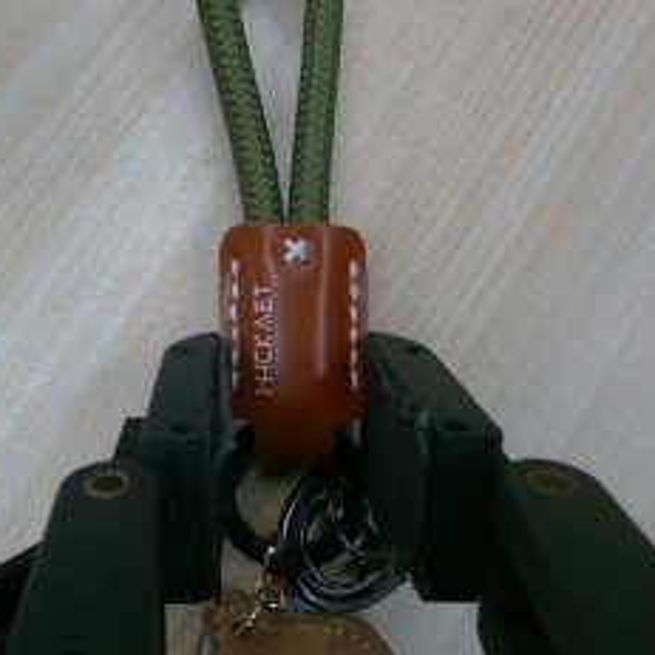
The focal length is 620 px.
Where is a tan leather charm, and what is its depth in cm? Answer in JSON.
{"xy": [290, 262], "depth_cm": 8.2}
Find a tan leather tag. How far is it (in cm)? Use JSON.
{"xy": [304, 645], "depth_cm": 8.8}
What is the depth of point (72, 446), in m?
0.11
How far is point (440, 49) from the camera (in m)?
0.12
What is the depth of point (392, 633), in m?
0.10
